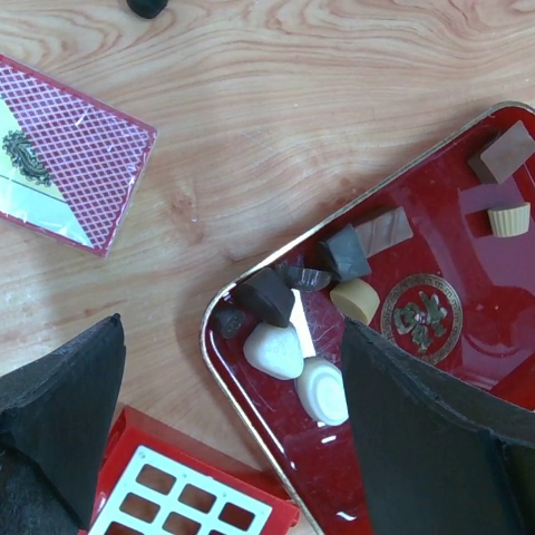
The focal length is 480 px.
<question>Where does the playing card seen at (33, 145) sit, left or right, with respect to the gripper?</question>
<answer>left</answer>
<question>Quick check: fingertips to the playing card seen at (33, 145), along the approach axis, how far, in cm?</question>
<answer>about 9.3 centimetres</answer>
